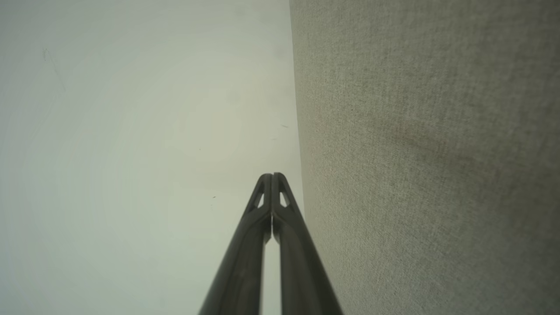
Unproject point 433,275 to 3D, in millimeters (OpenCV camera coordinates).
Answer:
(95, 73, 129)

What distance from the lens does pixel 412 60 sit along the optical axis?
117 mm

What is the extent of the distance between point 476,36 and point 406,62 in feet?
0.125

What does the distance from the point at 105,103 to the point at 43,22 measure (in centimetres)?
17.6

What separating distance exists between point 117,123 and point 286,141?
41.4cm

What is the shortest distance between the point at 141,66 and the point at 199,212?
410mm

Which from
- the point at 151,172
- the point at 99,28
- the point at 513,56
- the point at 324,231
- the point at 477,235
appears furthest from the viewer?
the point at 151,172

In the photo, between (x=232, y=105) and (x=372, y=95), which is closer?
(x=372, y=95)

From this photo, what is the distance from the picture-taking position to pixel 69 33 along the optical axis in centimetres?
40.2

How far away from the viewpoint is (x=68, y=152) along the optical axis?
491mm

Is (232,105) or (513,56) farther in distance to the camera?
(232,105)

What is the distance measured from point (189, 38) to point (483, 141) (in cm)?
51.5

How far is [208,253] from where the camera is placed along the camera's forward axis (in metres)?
0.709

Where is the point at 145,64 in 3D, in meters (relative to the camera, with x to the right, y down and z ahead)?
(-0.287, -0.198, 0.455)

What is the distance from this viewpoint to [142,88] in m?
0.474

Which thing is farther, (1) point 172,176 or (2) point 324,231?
(1) point 172,176

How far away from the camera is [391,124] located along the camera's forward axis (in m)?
0.143

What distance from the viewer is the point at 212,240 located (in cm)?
69.7

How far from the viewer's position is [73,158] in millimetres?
501

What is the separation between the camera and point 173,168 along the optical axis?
1.863 ft

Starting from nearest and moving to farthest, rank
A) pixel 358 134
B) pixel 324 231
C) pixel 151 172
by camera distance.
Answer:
pixel 358 134 < pixel 324 231 < pixel 151 172

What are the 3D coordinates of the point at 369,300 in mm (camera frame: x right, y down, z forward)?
(90, 142, 209)

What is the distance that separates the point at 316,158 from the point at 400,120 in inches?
6.63
